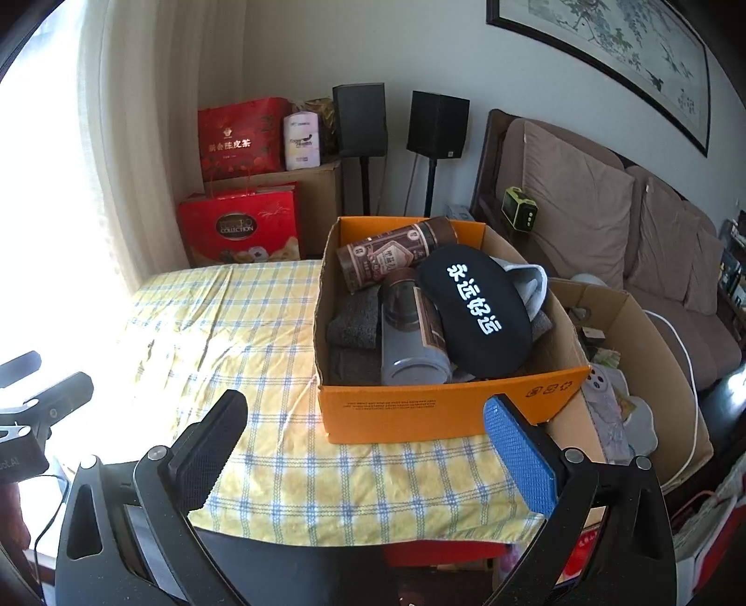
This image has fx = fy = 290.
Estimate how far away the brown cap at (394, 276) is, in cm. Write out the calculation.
Actual size ≈ 4.0 cm
Endpoints: (383, 280), (415, 271)
Apparent size = √((415 - 383)² + (280 - 271)²) = 33 px
Distance from the camera = focal length · actual size / apparent size = 290 · 4.0 / 33 = 35.2 cm
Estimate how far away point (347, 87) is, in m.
0.597
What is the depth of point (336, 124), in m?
0.682
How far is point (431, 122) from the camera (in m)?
0.732
